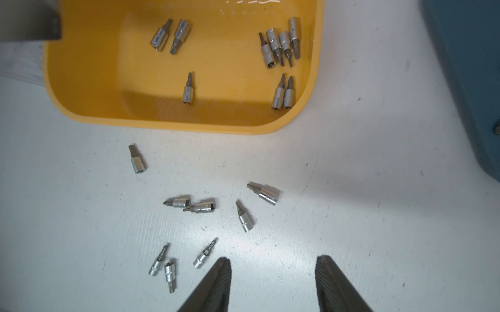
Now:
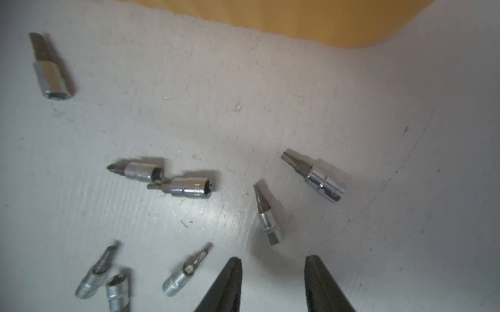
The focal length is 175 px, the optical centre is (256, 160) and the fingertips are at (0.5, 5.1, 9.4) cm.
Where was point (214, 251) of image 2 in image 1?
[219, 242]
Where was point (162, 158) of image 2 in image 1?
[189, 194]
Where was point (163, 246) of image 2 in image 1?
[192, 243]
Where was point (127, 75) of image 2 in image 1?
[171, 157]
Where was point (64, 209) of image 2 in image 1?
[141, 228]
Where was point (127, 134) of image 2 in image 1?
[171, 185]
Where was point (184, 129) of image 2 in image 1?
[199, 179]
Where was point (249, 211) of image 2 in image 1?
[234, 216]
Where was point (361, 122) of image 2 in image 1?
[284, 163]
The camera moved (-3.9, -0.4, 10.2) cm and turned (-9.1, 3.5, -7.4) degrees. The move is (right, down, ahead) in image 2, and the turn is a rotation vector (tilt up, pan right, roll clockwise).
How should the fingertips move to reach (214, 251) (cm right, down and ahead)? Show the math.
In image 1: (219, 242)
Lens distortion: small, but non-square pixels can throw off triangulation
Depth by eye ~ 10.9 cm
Right of the camera ~ -2.6 cm
Down from the camera ~ 5.3 cm
Offset = (right, down, depth) - fingertips = (-2.6, 5.3, 10.9) - (0.5, 5.1, 9.4) = (-3.1, 0.2, 1.5) cm
Would closing now pinch that exact spot? maybe
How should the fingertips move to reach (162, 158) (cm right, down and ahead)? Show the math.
In image 1: (189, 194)
Lens distortion: small
Without the rotation = (189, 194) rotated by (9.1, -3.5, 7.4) degrees = (175, 157)
Parallax in x = 175 - 162 = 13 px
Pixels from centre = 175 - 256 = -81 px
Depth = (focal length * move right - pixels from centre * move ahead) / parallax = (175 * (-3.9) - (-81) * 10.2) / 13 = (-682.5 - (-826.2)) / 13 = 143.7 / 13 = 11.1 cm
Right of the camera = (x - centre x) * depth / focal length = (162 - 256) * 11.1 / 175 = -6.0 cm
Down from the camera = (y - centre y) * depth / focal length = (158 - 160) * 11.1 / 175 = -0.1 cm
Offset = (right, down, depth) - fingertips = (-6.0, -0.1, 11.1) - (0.5, 5.1, 9.4) = (-6.5, -5.2, 1.7) cm
Would closing now pinch that exact spot? no
